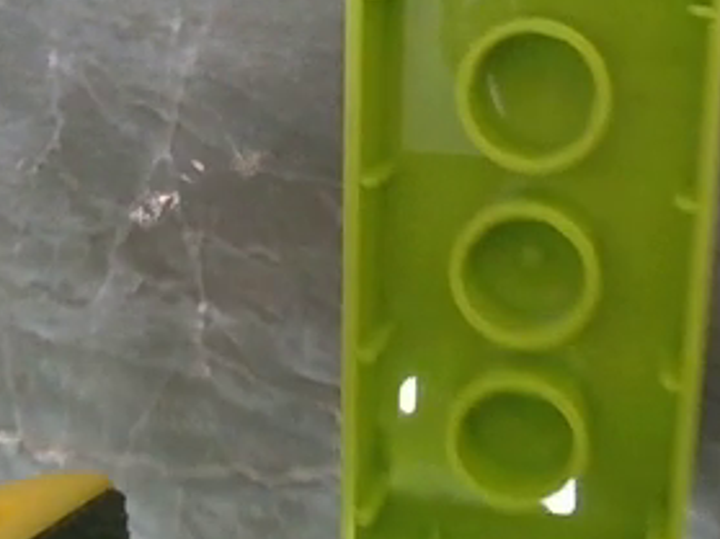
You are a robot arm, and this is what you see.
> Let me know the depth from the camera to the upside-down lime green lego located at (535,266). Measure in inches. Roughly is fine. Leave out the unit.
4
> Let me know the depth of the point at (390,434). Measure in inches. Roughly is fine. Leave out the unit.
4
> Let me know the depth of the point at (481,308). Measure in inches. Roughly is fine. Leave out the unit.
4
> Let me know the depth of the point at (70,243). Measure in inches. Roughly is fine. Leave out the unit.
4
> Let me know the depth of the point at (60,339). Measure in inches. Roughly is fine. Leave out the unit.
5
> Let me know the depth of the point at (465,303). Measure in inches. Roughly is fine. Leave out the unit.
4
